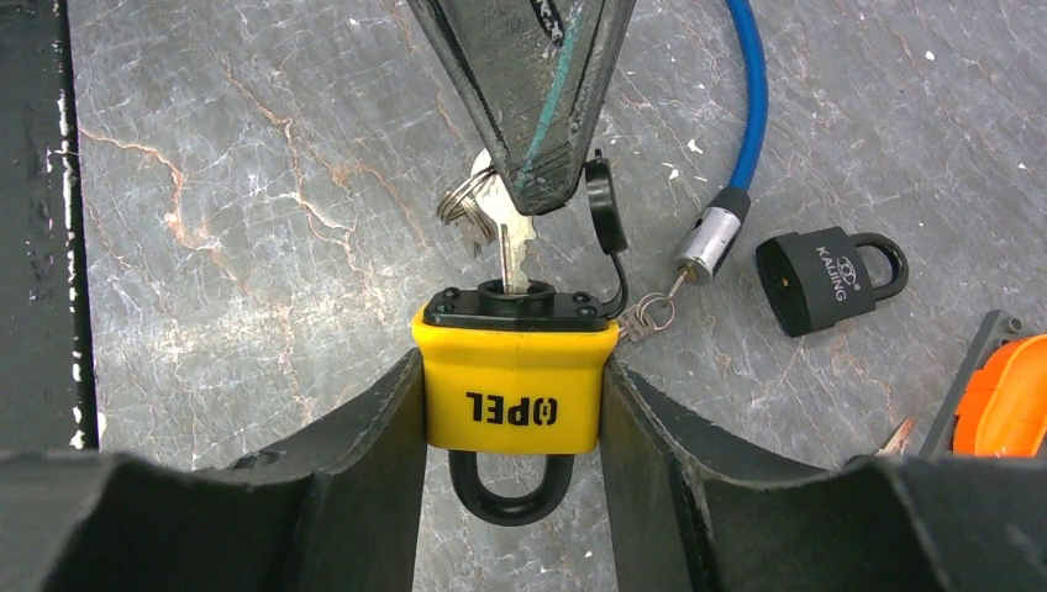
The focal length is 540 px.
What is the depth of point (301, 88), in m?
0.316
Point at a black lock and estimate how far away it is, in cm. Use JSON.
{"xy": [819, 289], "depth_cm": 28.7}
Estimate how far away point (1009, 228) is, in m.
0.345
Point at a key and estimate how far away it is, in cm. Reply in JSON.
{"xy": [514, 225], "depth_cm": 12.6}
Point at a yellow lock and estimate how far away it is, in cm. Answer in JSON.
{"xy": [514, 376], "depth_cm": 12.4}
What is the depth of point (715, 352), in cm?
30.1
